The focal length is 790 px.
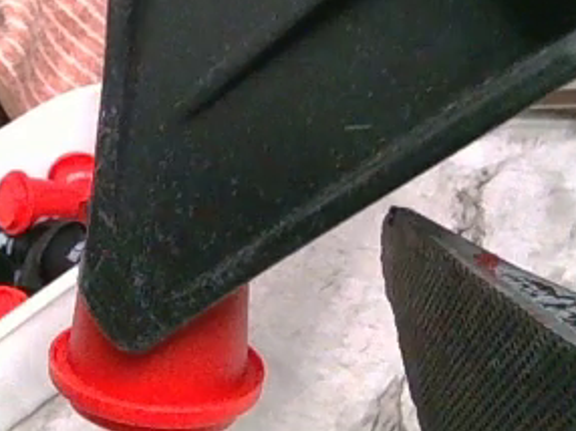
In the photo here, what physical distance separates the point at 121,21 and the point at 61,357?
61 millimetres

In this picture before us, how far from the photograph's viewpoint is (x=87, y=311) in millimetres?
124

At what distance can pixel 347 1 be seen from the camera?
9.3 centimetres

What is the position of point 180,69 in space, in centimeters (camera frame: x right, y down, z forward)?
(-1.4, -1.9, 10.3)

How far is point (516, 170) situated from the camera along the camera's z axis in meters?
0.438

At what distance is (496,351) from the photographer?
106 millimetres

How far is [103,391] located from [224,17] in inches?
2.41

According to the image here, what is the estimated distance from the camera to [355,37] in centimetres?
9.5

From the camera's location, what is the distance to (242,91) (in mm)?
101

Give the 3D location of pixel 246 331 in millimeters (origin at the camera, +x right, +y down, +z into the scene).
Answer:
(-7, 19, 132)

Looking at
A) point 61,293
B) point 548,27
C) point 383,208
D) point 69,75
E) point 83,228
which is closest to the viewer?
point 548,27

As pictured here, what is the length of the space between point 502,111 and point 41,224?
1.249 ft

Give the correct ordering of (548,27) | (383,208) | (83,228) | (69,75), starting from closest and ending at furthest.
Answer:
(548,27) < (83,228) < (383,208) < (69,75)

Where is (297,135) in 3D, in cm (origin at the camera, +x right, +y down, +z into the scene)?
(0.1, -1.0, 10.1)

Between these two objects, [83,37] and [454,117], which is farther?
[83,37]

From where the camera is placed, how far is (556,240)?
0.396 meters

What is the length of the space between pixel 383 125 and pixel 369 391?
0.270 metres

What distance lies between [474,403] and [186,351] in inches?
1.62

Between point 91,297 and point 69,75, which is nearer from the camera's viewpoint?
point 91,297

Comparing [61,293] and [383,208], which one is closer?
[61,293]

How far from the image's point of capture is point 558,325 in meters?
0.097

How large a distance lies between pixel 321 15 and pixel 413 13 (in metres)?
0.011

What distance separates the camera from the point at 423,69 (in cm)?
9.3
